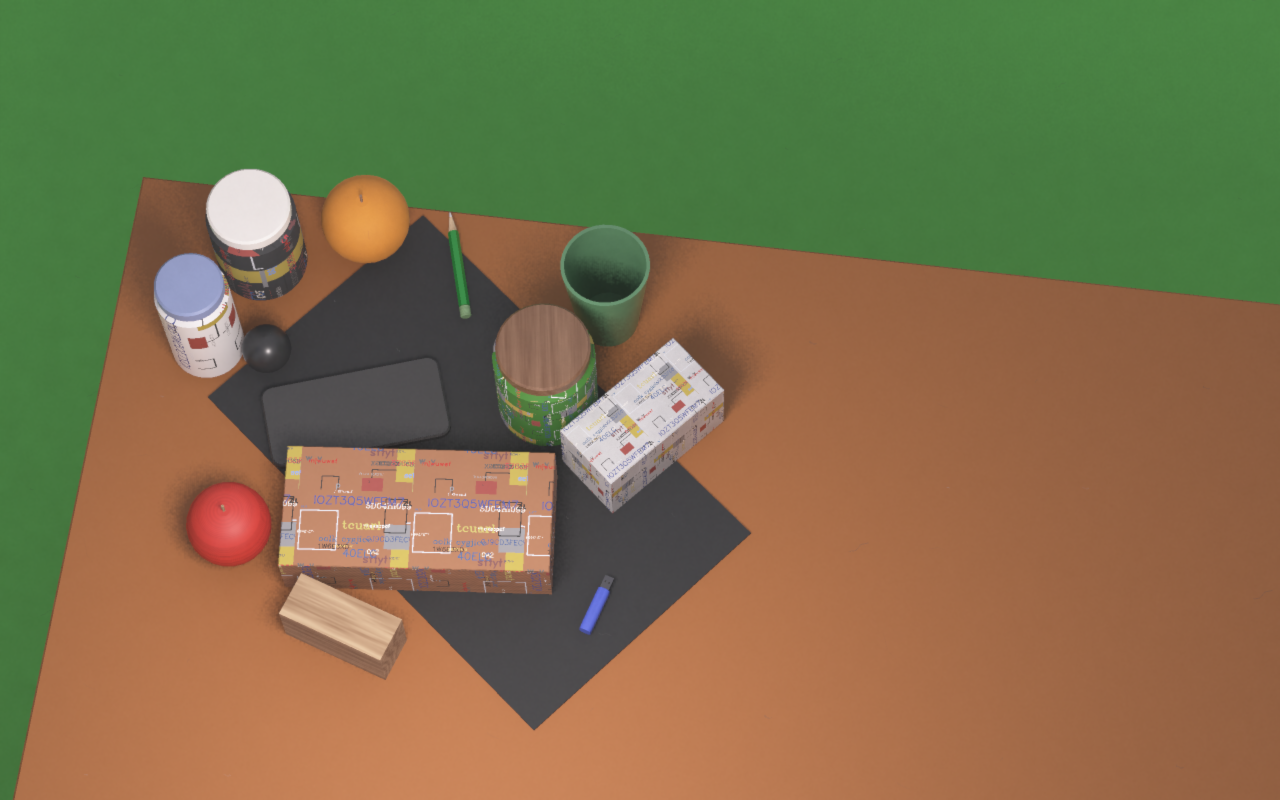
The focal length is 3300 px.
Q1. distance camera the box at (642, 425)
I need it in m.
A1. About 2.78 m from the camera.

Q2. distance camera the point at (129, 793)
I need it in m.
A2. About 2.74 m from the camera.

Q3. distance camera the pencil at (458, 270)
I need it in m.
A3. About 2.90 m from the camera.

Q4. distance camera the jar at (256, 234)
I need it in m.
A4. About 2.80 m from the camera.

